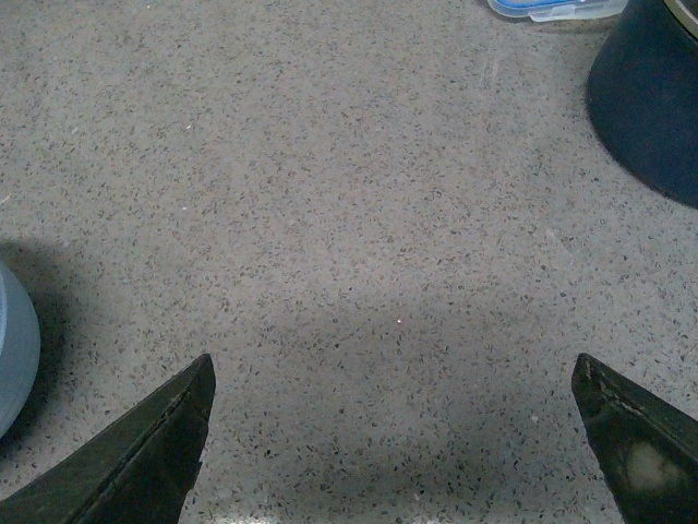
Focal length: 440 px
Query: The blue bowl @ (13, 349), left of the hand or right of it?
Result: left
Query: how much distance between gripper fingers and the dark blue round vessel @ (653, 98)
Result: Approximately 0.224 metres.
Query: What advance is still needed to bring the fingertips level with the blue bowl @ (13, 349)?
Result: About 0.062 metres, forward only.
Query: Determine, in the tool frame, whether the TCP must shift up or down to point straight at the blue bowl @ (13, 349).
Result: It's down.
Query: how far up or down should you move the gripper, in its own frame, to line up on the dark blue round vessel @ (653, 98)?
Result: The gripper should go 0.034 metres up.
